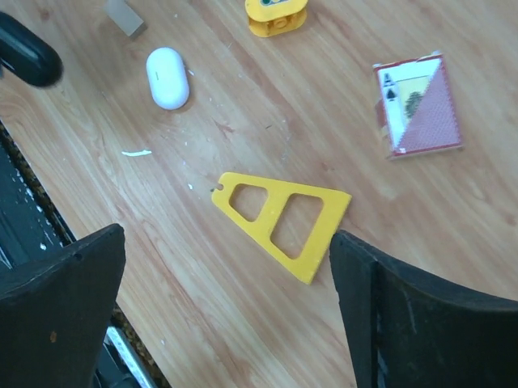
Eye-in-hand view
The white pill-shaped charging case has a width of 3.9 centimetres.
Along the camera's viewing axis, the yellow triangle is 33.3 centimetres out.
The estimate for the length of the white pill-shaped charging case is 6.6 centimetres.
